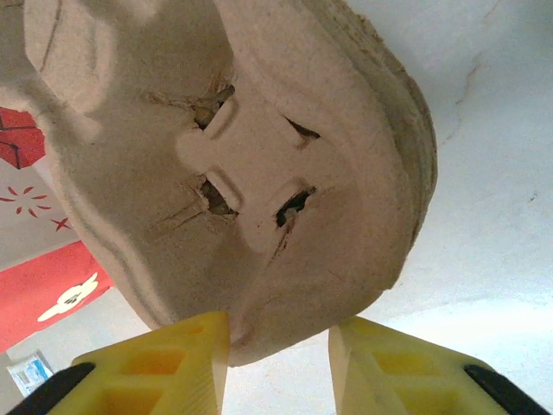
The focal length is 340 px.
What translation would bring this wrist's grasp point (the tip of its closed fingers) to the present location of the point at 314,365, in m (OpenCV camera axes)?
(0.022, 0.060, 0.108)

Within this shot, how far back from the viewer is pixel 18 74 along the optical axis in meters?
0.120

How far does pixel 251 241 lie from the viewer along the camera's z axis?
128mm

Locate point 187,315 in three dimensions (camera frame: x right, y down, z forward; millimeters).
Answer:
(-29, 36, 113)

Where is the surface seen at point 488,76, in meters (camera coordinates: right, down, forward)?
(0.077, -0.047, 0.121)

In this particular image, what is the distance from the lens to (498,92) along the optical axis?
0.398 ft

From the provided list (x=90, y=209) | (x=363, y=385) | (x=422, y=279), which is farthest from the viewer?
(x=422, y=279)

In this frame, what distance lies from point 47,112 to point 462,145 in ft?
0.498

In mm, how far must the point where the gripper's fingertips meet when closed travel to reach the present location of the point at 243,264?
36

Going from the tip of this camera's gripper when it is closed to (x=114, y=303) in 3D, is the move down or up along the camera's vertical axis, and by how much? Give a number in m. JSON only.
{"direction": "down", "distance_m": 0.048}

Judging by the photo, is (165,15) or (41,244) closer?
(165,15)

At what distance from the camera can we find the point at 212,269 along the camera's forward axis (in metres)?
0.122

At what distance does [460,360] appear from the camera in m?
0.067

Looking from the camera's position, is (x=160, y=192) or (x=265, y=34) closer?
(x=265, y=34)

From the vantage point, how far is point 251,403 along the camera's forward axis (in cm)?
24.0

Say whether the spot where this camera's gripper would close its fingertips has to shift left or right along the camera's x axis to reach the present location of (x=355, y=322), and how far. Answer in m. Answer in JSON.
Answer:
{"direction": "right", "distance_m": 0.019}

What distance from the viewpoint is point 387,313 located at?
0.554ft

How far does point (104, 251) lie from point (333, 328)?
0.259 feet

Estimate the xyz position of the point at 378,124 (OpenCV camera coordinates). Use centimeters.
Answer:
(1.9, -1.5, 6.0)

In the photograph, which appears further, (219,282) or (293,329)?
(219,282)

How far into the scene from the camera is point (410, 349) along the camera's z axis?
0.071 m

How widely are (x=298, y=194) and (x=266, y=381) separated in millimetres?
164

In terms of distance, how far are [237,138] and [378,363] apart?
0.084 metres

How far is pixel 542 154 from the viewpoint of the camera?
121 millimetres

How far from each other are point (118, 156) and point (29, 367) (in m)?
0.434

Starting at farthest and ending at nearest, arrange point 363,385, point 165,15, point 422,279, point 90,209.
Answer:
point 422,279 → point 90,209 → point 165,15 → point 363,385

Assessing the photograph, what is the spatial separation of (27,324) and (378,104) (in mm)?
215
